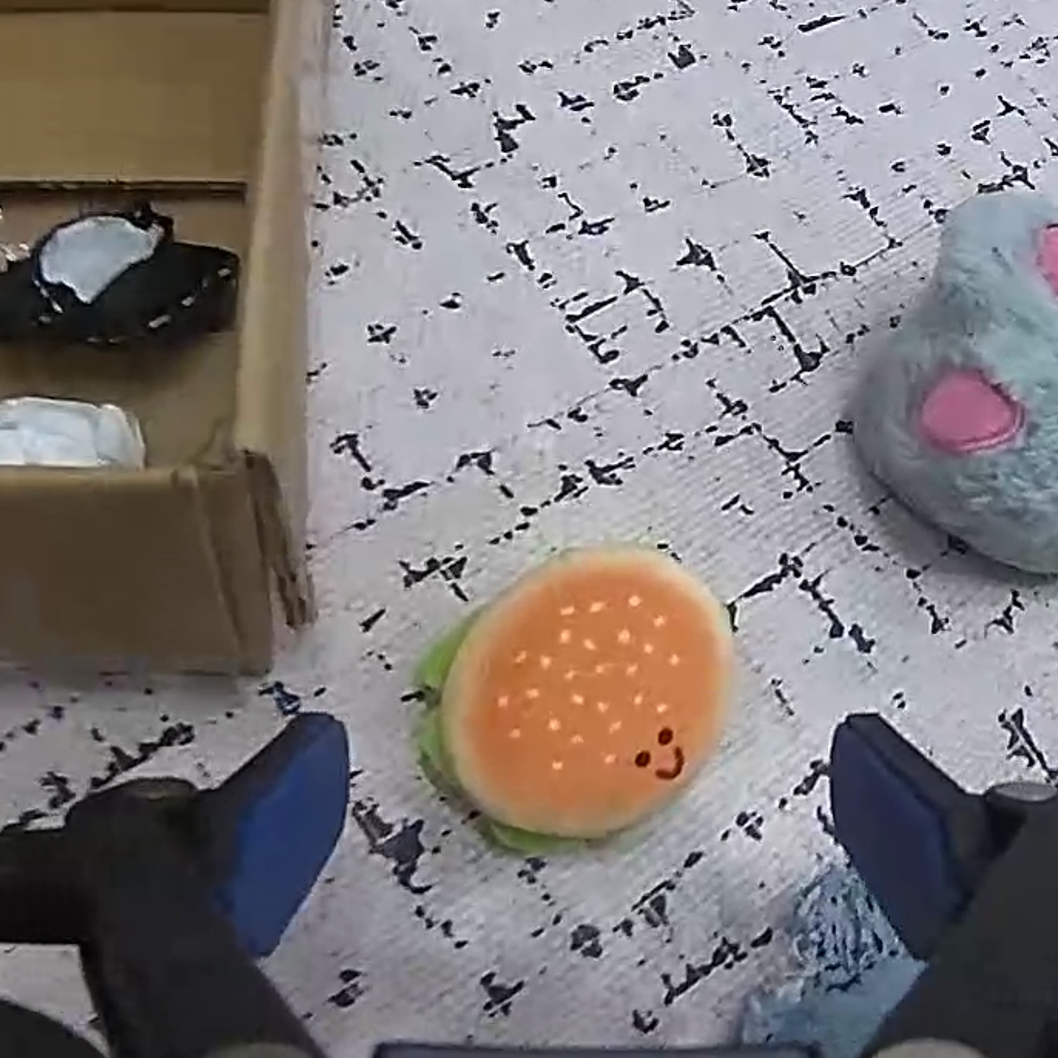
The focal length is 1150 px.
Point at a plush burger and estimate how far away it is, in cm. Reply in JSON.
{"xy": [577, 688], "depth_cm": 20.1}
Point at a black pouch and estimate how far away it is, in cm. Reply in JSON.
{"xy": [97, 272], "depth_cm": 22.2}
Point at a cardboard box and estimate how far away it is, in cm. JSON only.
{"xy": [281, 79], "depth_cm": 16.9}
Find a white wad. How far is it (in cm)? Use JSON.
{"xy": [33, 432], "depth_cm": 19.7}
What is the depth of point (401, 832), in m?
0.209
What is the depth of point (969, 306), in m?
0.234
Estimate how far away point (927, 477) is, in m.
0.240
